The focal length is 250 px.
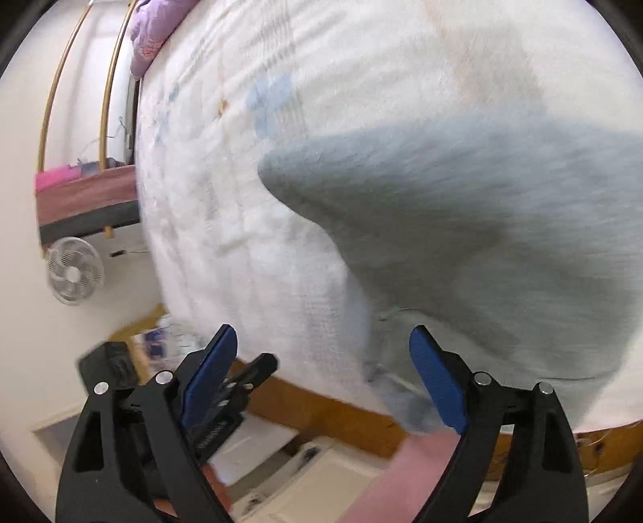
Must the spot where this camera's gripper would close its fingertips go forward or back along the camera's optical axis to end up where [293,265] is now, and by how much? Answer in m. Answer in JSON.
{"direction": "forward", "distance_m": 0.146}

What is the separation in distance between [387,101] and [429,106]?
3.3 cm

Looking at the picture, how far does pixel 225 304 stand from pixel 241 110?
0.994 ft

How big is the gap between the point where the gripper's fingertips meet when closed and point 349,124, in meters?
0.15

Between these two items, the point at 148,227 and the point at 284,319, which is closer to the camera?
the point at 284,319

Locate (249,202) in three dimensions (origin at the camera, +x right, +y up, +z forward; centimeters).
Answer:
(-8.6, 7.3, 28.6)

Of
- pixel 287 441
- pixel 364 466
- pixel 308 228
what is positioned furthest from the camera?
pixel 287 441

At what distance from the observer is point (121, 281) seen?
143.9cm

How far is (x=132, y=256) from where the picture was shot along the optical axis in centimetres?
151.1

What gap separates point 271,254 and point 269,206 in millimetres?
57

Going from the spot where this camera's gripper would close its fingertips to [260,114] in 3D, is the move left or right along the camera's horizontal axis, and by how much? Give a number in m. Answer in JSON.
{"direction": "left", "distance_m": 0.068}

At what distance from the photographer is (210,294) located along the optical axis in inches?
16.57

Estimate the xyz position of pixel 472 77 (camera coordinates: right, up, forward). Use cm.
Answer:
(10.0, 12.3, 10.5)

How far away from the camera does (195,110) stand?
0.31 m

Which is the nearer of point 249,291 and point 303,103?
point 303,103

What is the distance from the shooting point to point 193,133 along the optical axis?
32.7cm

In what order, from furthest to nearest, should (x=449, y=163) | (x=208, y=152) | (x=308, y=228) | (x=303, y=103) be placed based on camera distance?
(x=208, y=152)
(x=308, y=228)
(x=303, y=103)
(x=449, y=163)

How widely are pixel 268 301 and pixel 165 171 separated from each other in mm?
369

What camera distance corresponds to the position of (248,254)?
31.8cm

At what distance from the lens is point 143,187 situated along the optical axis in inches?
21.46

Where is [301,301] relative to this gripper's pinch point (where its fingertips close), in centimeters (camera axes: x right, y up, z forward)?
(-2.3, -0.7, 15.5)

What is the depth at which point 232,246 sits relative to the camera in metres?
0.34

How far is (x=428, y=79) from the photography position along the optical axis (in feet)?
0.41

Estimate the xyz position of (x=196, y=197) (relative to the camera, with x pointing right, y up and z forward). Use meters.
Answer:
(-0.205, 0.109, 0.363)

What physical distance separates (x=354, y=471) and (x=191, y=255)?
123.4 centimetres

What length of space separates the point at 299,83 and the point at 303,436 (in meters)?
1.63

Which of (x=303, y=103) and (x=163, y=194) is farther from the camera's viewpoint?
(x=163, y=194)
